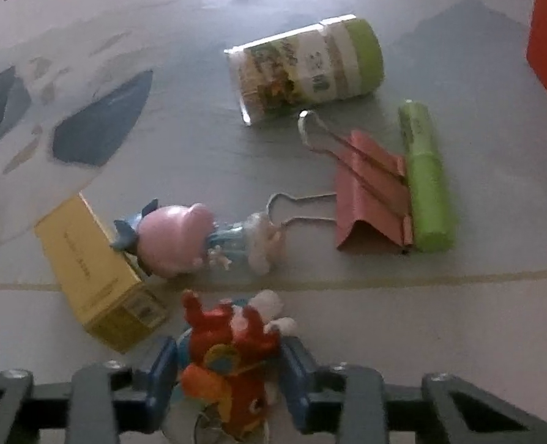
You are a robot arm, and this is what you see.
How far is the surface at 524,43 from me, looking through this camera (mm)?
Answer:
254
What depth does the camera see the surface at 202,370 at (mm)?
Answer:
126
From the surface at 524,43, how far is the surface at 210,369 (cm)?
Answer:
28
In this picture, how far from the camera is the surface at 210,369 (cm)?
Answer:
13
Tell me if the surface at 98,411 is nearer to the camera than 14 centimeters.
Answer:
Yes
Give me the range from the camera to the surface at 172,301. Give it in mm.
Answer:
193
